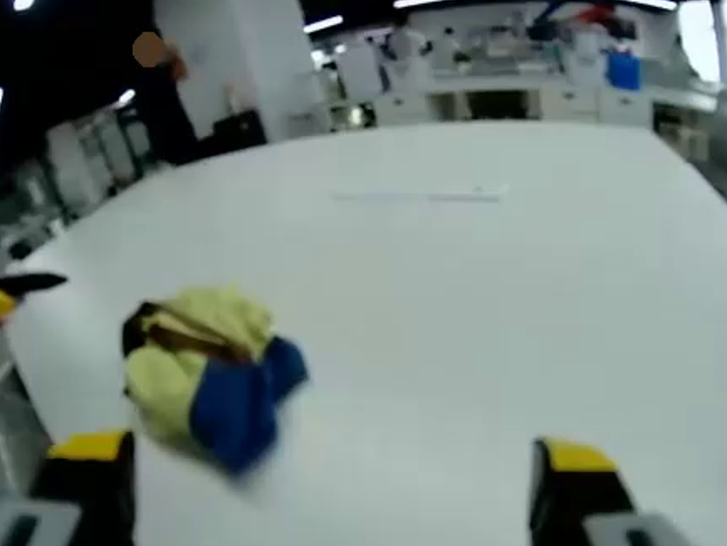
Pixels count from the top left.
Does the table at (529,294) lie beyond 0.8 feet of the camera?
Yes.
Does the spot at (435,115) lie beyond 5 feet of the camera?
Yes.
Does the garment at (207,370) lie beyond 0.5 feet of the camera?
Yes.
Does the spot at (219,76) lie beyond 20 feet of the camera?
No.
Does the spot at (341,180) lie beyond 6 feet of the camera?
No.
